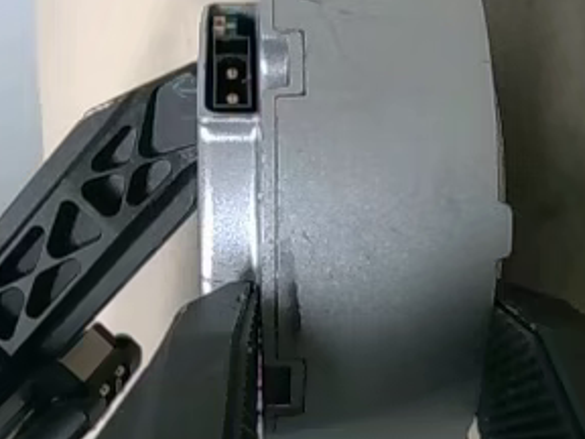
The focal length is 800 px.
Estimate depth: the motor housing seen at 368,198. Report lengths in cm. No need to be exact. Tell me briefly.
It's about 9 cm away.
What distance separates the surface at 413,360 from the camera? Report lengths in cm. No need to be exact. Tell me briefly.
Somewhere near 9 cm.
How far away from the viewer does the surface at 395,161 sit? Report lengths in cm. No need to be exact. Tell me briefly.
It's 9 cm away.
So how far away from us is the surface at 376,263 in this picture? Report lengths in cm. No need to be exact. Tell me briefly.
Close to 9 cm.
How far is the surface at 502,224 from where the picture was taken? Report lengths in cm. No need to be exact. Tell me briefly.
About 9 cm.
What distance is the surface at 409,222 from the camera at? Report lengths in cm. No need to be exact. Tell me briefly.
Roughly 9 cm.
